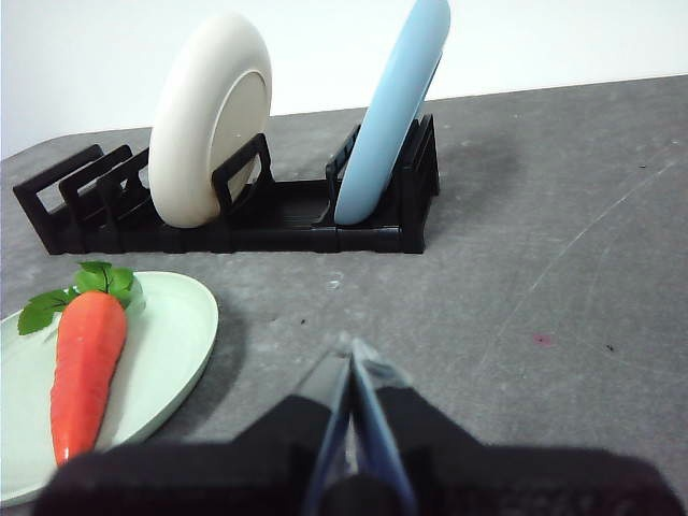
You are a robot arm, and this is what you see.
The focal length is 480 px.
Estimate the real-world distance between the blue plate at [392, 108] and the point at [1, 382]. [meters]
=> 0.335 m
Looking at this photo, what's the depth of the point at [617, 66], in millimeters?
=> 651 mm
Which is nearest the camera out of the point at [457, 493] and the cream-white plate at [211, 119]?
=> The point at [457, 493]
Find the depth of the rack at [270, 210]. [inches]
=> 19.8 in
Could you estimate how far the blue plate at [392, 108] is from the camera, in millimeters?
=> 314 mm
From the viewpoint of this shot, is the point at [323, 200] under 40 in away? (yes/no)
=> Yes
